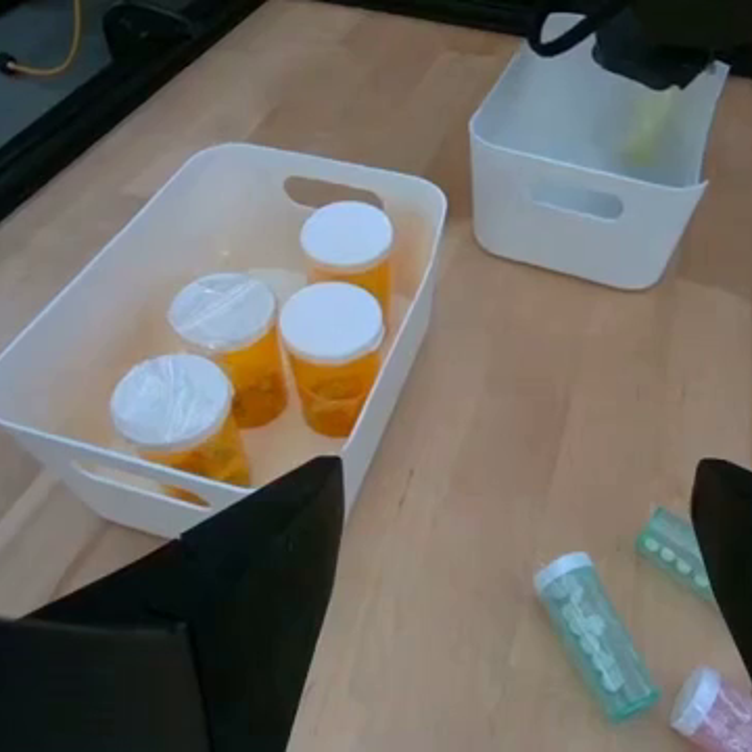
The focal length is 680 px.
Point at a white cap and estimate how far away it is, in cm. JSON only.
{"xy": [172, 393], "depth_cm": 26.3}
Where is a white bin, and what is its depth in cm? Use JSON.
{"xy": [220, 220], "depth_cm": 37.3}
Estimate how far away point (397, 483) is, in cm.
32.6
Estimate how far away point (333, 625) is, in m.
0.280
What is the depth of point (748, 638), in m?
0.090
